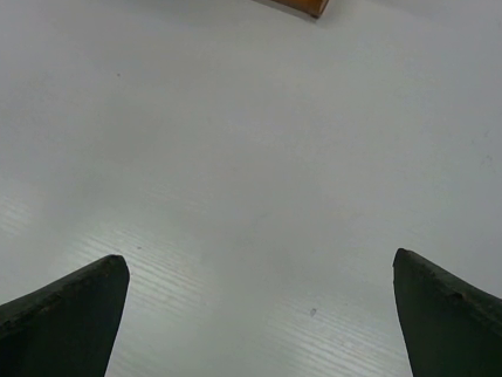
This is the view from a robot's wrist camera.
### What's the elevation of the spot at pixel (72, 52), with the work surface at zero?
0.0 inches

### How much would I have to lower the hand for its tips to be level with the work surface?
7.8 inches

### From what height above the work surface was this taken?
13.5 inches

